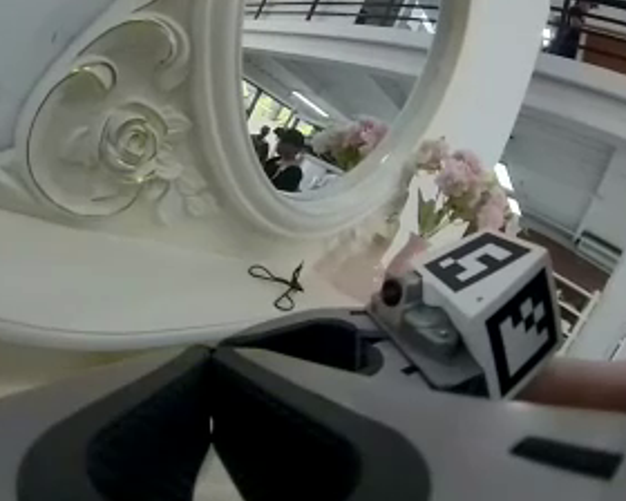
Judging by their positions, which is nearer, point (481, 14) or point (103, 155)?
point (103, 155)

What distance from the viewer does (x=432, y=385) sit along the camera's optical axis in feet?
0.583

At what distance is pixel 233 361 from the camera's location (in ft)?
0.342

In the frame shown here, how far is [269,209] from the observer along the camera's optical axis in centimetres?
40.3

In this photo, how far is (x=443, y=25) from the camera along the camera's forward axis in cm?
56.1

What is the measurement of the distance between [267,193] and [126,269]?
0.187 m

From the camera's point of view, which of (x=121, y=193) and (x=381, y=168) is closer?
(x=121, y=193)

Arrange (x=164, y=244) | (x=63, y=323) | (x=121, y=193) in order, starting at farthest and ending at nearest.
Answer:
(x=164, y=244) → (x=121, y=193) → (x=63, y=323)

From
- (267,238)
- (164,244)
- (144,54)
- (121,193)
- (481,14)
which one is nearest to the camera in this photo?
(144,54)

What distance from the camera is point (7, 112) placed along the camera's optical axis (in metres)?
0.183

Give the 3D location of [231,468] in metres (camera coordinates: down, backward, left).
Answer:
(0.071, -0.101, 0.022)

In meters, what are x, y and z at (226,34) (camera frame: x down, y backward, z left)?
(-0.183, -0.244, 0.064)

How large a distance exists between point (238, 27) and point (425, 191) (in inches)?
18.83

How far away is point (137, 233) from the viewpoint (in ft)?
0.993

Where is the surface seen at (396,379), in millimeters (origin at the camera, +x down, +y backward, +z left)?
(67, -183, -45)

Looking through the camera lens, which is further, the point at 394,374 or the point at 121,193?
the point at 121,193

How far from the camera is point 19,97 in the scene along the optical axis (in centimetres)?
18.3

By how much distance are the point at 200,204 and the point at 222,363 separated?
0.884ft

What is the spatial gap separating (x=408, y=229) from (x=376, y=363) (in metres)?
0.518

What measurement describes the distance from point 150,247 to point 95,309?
0.134m

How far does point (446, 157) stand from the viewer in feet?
1.878

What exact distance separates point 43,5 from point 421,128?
58.9cm

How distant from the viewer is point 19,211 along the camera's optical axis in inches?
8.03
